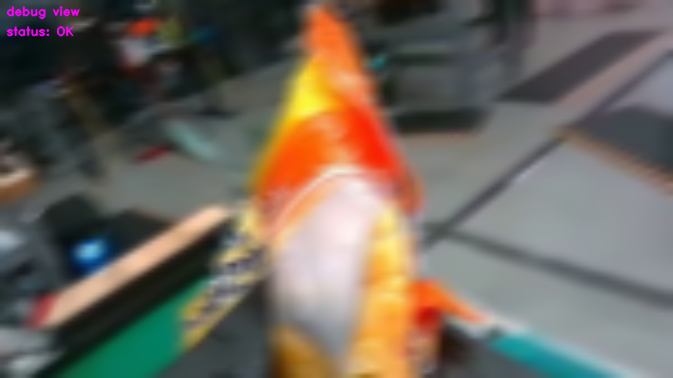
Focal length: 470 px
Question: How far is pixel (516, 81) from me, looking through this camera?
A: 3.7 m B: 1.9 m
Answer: A

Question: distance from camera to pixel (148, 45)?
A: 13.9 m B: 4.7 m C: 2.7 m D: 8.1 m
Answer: B

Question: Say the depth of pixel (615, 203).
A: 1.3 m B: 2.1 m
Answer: B

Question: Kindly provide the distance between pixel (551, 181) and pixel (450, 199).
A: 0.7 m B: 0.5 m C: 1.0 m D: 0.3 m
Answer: B

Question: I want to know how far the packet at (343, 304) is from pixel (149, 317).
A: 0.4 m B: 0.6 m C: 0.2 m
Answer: B

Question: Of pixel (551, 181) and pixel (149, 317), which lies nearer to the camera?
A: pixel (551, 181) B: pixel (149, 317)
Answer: B

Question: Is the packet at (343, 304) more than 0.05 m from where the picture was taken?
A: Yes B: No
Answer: A

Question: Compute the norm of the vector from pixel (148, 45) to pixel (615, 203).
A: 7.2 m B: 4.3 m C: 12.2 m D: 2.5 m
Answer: B

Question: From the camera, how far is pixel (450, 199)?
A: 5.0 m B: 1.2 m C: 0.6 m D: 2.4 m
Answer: D

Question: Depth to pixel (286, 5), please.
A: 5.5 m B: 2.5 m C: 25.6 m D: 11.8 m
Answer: A

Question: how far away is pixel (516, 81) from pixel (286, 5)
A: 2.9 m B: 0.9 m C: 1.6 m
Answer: A

